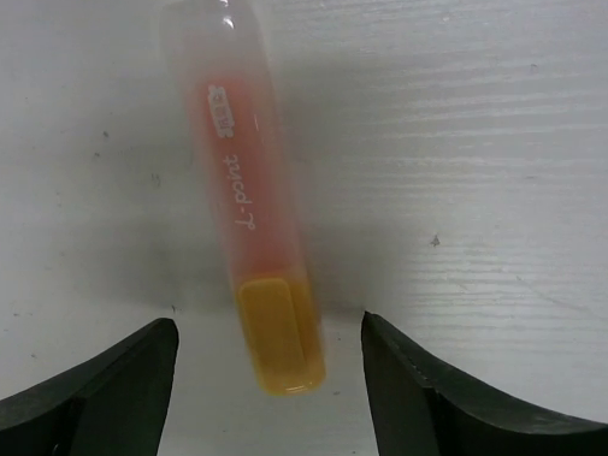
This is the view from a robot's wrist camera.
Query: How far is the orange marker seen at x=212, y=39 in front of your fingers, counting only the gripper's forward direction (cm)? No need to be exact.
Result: Approximately 4 cm.
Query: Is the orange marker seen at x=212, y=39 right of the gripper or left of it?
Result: Left.
